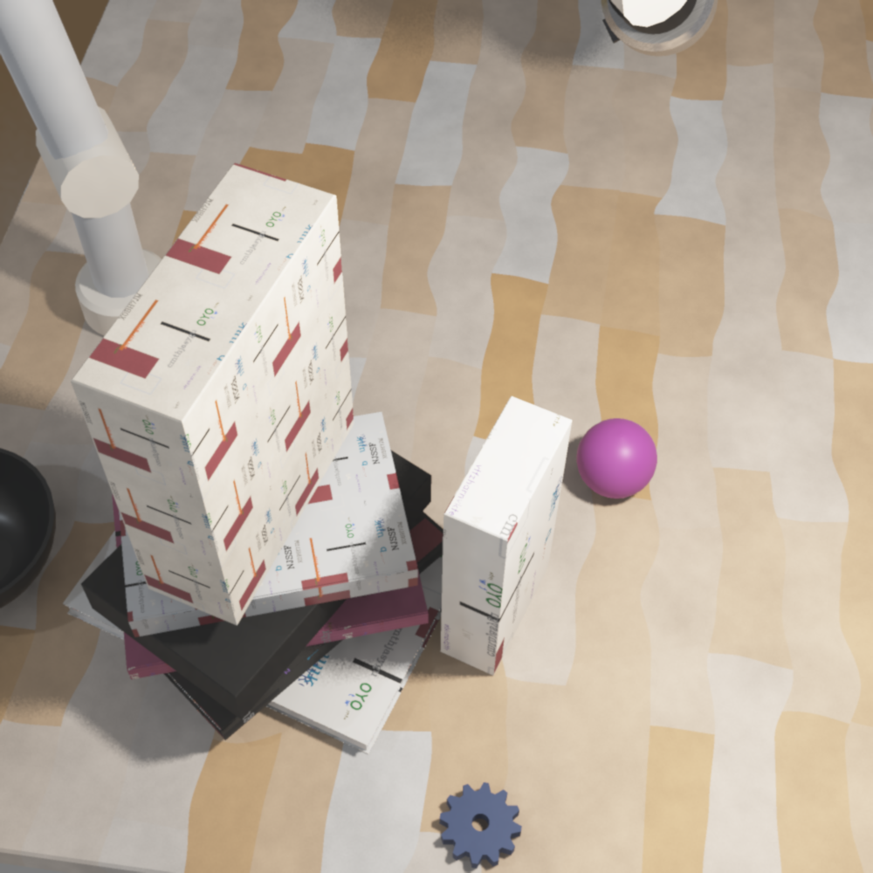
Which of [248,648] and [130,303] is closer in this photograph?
[130,303]

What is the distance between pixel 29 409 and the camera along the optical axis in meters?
0.970

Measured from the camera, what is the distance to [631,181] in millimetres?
1111

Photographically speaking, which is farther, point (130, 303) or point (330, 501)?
point (330, 501)

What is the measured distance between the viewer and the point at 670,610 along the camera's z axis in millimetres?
878

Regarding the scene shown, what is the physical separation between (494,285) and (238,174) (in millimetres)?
397

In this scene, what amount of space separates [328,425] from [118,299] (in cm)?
28.2

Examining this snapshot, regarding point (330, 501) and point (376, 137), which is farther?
point (376, 137)

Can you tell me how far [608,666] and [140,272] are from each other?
45.5 cm

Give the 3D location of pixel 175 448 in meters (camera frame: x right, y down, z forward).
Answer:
(-0.123, 0.006, 0.609)

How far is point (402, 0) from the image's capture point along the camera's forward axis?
4.097 ft

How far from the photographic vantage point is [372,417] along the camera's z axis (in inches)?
33.16

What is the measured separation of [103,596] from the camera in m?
0.791

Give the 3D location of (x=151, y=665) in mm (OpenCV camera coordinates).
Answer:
(-178, 143, 804)

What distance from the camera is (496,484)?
72.4cm

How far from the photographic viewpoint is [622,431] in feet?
2.931

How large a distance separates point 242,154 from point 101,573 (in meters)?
0.466

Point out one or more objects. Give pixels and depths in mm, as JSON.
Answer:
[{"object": "gear", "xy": [477, 839], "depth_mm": 779}, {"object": "ball", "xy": [616, 457], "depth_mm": 886}]
